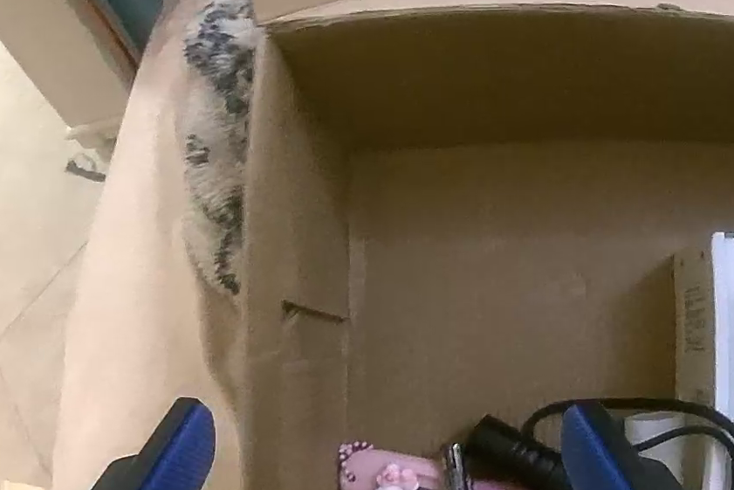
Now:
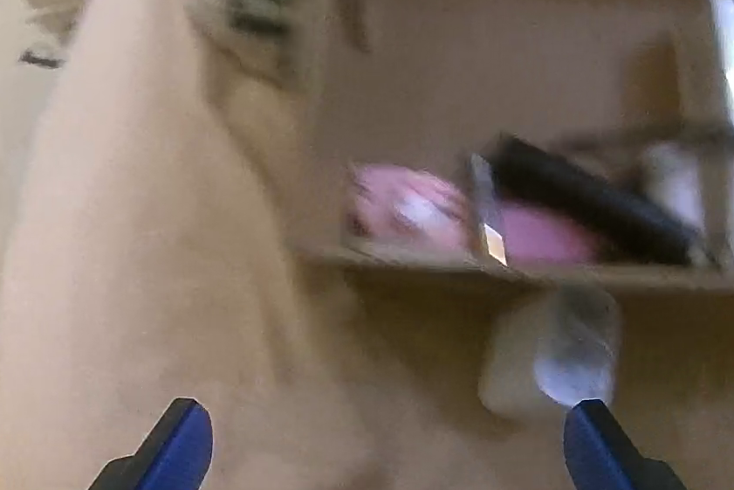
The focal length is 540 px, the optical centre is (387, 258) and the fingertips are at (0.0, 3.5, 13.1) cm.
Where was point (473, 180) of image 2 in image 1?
[448, 462]
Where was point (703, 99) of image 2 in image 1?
[694, 353]
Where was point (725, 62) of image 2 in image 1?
[717, 324]
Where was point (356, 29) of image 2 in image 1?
[327, 303]
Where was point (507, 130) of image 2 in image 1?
[483, 410]
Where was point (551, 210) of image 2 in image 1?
[521, 489]
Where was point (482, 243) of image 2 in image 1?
out of view
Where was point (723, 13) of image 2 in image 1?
[720, 263]
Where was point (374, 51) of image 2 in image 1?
[352, 318]
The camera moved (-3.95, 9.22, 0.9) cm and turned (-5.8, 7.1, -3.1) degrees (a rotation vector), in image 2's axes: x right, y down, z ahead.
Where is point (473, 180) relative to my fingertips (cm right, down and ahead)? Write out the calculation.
Same point in image 1: (448, 462)
Lens distortion: small
Without the rotation = (448, 462) rotated by (5.8, -7.1, 3.1) degrees = (371, 402)
Disparity in y = 402 - 180 = 222 px
Pixels from centre = 402 - 258 = 144 px
Depth = (focal length · move down - pixels from centre · move ahead) / disparity = (540 · 9.22 - 144 · 0.9) / 222 = (4978.8 - 129.6) / 222 = 4849.2 / 222 = 21.8 cm
Right of the camera = (x - centre x) · depth / focal length = (473 - 387) · 21.8 / 540 = 3.5 cm
Down from the camera = (y - centre y) · depth / focal length = (180 - 258) · 21.8 / 540 = -3.1 cm
Offset = (right, down, depth) - fingertips = (3.5, -3.1, 21.8) - (0.0, 3.5, 13.1) = (3.5, -6.6, 8.7) cm
Would the fingertips close on that exact spot? no
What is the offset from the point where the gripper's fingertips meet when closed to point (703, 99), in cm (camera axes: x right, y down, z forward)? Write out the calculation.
Same point in image 1: (694, 353)
Lens distortion: too large to triangulate
Depth ≈ 19.7 cm
Right of the camera ≈ 13.7 cm
Down from the camera ≈ -6.9 cm
Offset = (right, down, depth) - fingertips = (13.7, -6.9, 19.7) - (0.0, 3.5, 13.1) = (13.7, -10.4, 6.6) cm
Would the fingertips close on that exact spot? no
